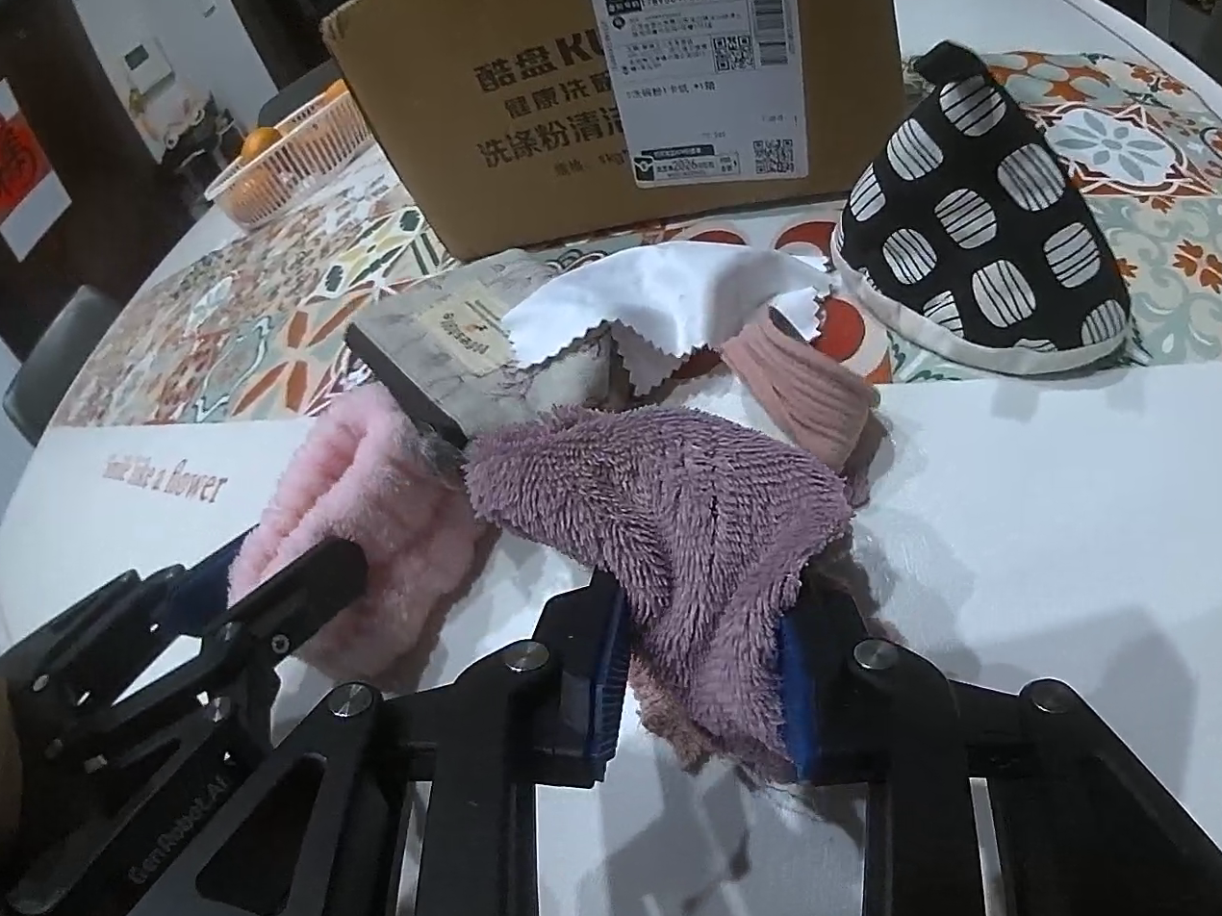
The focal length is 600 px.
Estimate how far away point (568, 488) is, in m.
0.111
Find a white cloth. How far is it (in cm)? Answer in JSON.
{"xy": [670, 302], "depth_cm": 18.1}
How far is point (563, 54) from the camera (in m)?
0.197
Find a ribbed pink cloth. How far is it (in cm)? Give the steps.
Location: (804, 389)
Endpoints: (732, 336), (866, 440)
Apparent size = sqrt((866 - 732)**2 + (440 - 336)**2) = 170 px
Real size ~ 4.3 cm
Distance = focal length * real size / apparent size = 600 * 4.3 / 170 = 15.2 cm
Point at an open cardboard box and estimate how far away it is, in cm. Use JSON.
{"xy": [612, 81], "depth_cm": 20.6}
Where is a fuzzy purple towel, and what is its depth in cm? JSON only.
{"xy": [679, 504], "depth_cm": 10.9}
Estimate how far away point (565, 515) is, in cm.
10.8
